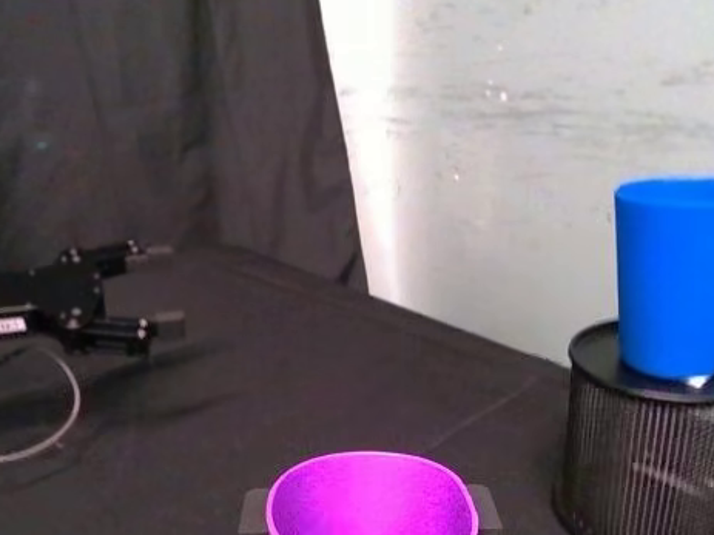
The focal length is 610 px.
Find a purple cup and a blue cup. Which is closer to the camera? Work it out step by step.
Purple cup: at (373, 531), depth ≈ 17.1 cm
Blue cup: at (688, 233), depth ≈ 24.3 cm
Compare the depths: 17.1 < 24.3
Closer: purple cup
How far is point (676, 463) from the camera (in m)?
0.27
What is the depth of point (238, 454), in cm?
41.5
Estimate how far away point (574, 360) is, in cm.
29.5
